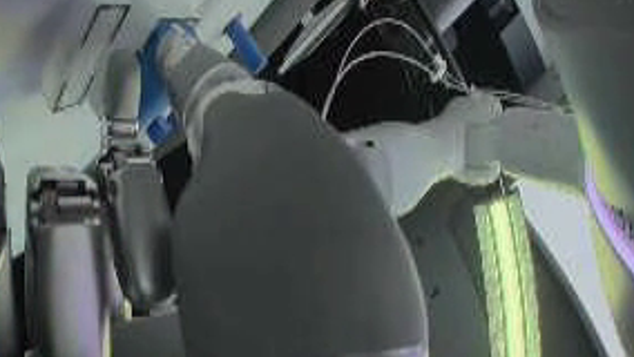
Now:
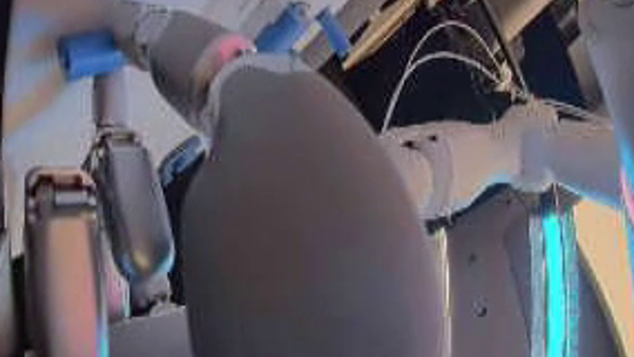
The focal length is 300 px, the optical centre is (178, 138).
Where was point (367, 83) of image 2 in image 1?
[303, 86]
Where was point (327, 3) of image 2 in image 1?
[235, 13]
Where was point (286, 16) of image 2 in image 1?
[162, 43]
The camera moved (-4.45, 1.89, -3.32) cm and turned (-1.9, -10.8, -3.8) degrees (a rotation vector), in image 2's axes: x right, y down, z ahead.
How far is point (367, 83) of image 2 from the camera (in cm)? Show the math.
Same point in image 1: (303, 86)
Lens distortion: too large to triangulate
Depth by eye ≈ 243.8 cm
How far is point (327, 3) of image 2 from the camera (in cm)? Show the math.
Same point in image 1: (235, 13)
Lens distortion: too large to triangulate
Depth by eye ≈ 27.7 cm
